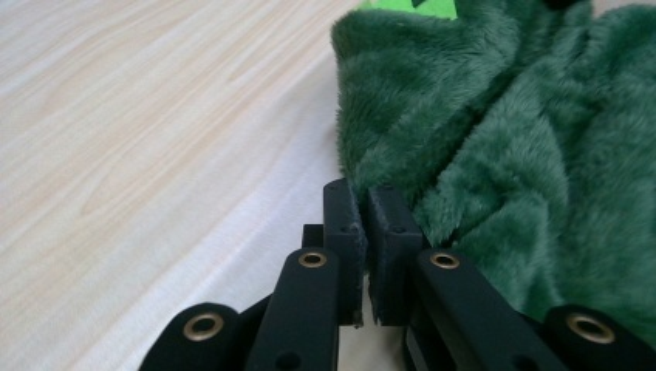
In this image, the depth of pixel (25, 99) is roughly 19 cm.
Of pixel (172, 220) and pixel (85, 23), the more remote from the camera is pixel (85, 23).
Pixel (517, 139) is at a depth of 10 cm.
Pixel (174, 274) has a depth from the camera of 14 cm.
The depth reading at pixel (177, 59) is 20 cm.
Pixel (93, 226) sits 15 cm from the camera.
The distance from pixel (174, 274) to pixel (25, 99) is 14 cm.
